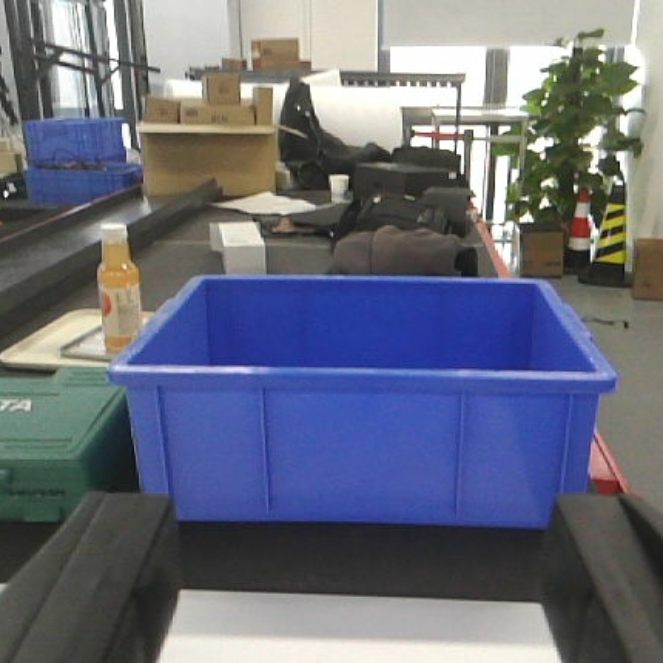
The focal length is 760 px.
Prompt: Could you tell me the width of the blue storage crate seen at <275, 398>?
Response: 44 centimeters.

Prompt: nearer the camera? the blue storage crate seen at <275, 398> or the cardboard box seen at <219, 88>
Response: The blue storage crate.

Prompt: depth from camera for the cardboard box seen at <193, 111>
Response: 267 centimeters.

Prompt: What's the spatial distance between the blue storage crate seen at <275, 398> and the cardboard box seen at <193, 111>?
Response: 219 centimeters.

